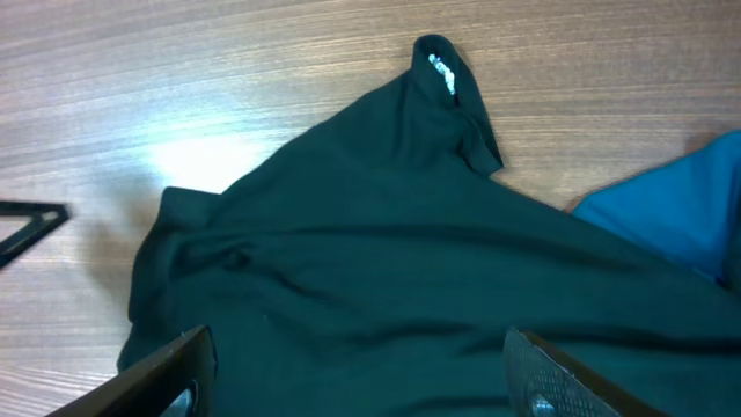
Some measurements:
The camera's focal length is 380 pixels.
Prompt: Would you say the blue fabric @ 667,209 is less than 80 cm from the gripper's fingertips?
Response: yes

Prompt: What forward distance along the gripper's axis separates the fingertips from the cloth @ 361,266? Give it in centimetres.
Response: about 24.1 cm

Prompt: What left-right shift would put the TCP in line with the cloth @ 361,266? Give it in centimetres.
Response: left: 0.7 cm

